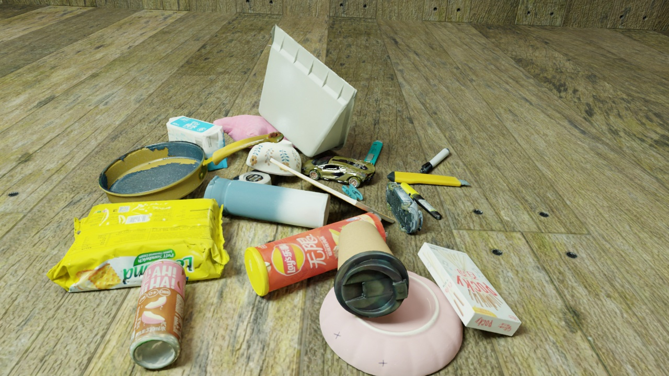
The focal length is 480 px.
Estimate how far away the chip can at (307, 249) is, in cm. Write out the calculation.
Opposite edges: (247, 274), (382, 224)
Physical size across the view ≈ 21.8 cm
Size in pixels = √((382 - 247)² + (274 - 224)²) = 144 px
Depth = focal length · physical size / size in pixels = 480 · 21.8 / 144 = 72.7 cm
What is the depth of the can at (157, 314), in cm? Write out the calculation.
Opposite edges: (162, 259), (153, 369)
Physical size across the view ≈ 14.1 cm
Size in pixels = √((162 - 153)² + (369 - 259)²) = 110 px
Depth = focal length · physical size / size in pixels = 480 · 14.1 / 110 = 61.5 cm
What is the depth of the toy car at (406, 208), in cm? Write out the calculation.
Opposite edges: (389, 181), (417, 231)
Physical size across the view ≈ 10.3 cm
Size in pixels = √((417 - 389)² + (231 - 181)²) = 57 px
Depth = focal length · physical size / size in pixels = 480 · 10.3 / 57 = 86.7 cm
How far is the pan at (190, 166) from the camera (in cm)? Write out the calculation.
Opposite edges: (99, 185), (282, 136)
Physical size across the view ≈ 35.7 cm
Size in pixels = √((282 - 99)² + (185 - 136)²) = 189 px
Depth = focal length · physical size / size in pixels = 480 · 35.7 / 189 = 90.7 cm
